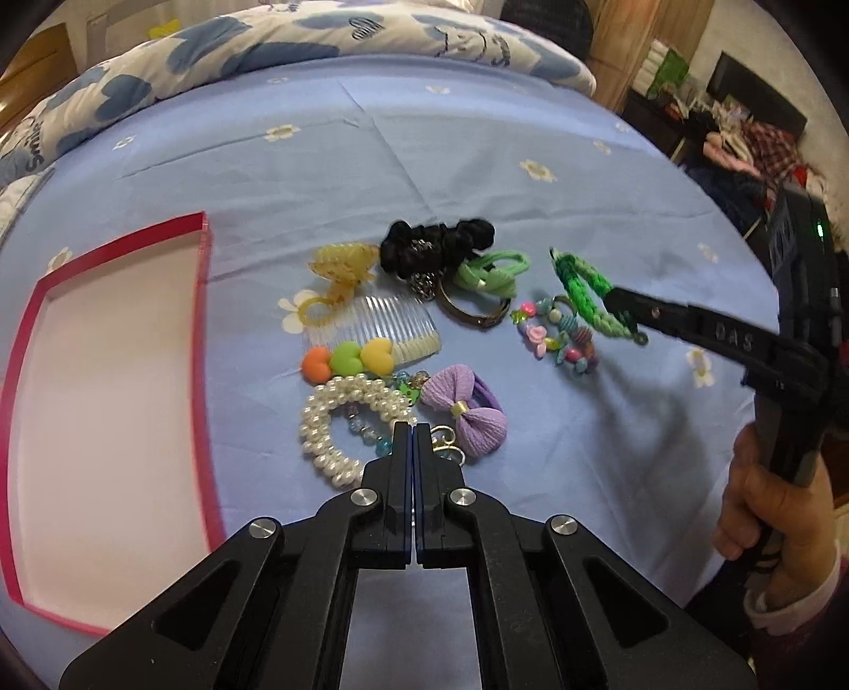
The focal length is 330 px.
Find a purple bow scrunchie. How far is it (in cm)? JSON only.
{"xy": [482, 427], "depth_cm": 15.7}
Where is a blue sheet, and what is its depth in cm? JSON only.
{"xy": [626, 449], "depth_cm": 17.3}
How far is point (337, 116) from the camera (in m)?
0.365
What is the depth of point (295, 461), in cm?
15.3
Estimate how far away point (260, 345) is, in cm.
18.6
